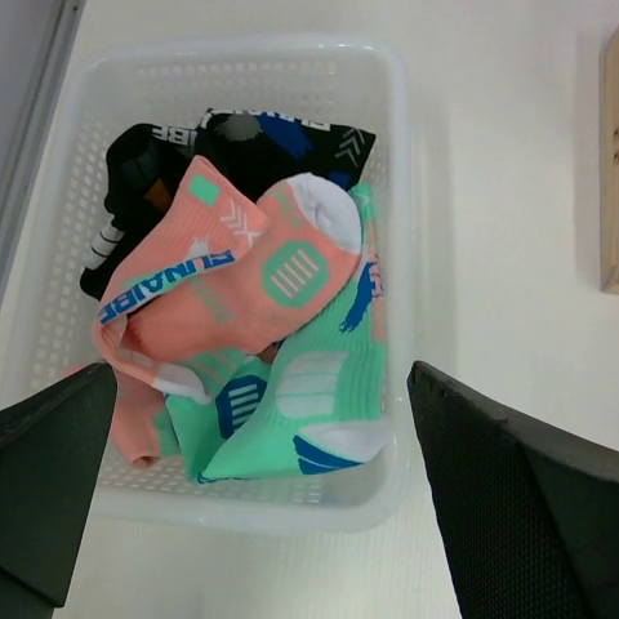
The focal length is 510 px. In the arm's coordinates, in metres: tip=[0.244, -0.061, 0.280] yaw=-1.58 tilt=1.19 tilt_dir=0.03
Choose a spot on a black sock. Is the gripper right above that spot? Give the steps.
Black sock: pixel (259, 148)
Going straight down, the gripper lands at: (287, 425)
Gap right in the image ≈ -0.018 m
Gap up in the image ≈ 0.201 m
Image right, in the arm's axes = (cos(yaw), sin(yaw)) = (cos(-1.58), sin(-1.58)) = (-0.009, -1.000)
Image up, in the arm's axes = (-sin(yaw), cos(yaw)) = (1.000, -0.009)
Move = gap right × image right + gap up × image up = -0.018 × (-0.009, -1.000) + 0.201 × (1.000, -0.009) = (0.201, 0.016) m
New position = tip + move = (0.244, -0.061) + (0.201, 0.016) = (0.445, -0.045) m
Length of the move = √(0.201² + 0.016²) = 0.202 m
Lined up (within 0.02 m)? 0.202 ≥ 0.02, so no
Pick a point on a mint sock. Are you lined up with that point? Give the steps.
Mint sock: pixel (316, 422)
Going straight down, the gripper lands at: (287, 425)
Gap right in the image ≈ 0.017 m
Gap up in the image ≈ 0.001 m
Image right, in the arm's axes = (cos(yaw), sin(yaw)) = (cos(-1.58), sin(-1.58)) = (-0.009, -1.000)
Image up, in the arm's axes = (-sin(yaw), cos(yaw)) = (1.000, -0.009)
Move = gap right × image right + gap up × image up = 0.017 × (-0.009, -1.000) + 0.001 × (1.000, -0.009) = (0.001, -0.017) m
New position = tip + move = (0.244, -0.061) + (0.001, -0.017) = (0.245, -0.078) m
Length of the move = √(0.001² + (-0.017)²) = 0.017 m
Lined up (within 0.02 m)? 0.017 < 0.02, so yes
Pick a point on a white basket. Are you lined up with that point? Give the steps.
White basket: pixel (328, 78)
Going straight down, the gripper lands at: (287, 425)
Gap right in the image ≈ 0.036 m
Gap up in the image ≈ 0.271 m
Image right, in the arm's axes = (cos(yaw), sin(yaw)) = (cos(-1.58), sin(-1.58)) = (-0.009, -1.000)
Image up, in the arm's axes = (-sin(yaw), cos(yaw)) = (1.000, -0.009)
Move = gap right × image right + gap up × image up = 0.036 × (-0.009, -1.000) + 0.271 × (1.000, -0.009) = (0.271, -0.038) m
New position = tip + move = (0.244, -0.061) + (0.271, -0.038) = (0.515, -0.099) m
Length of the move = √(0.271² + (-0.038)²) = 0.274 m
Lined up (within 0.02 m)? 0.274 ≥ 0.02, so no
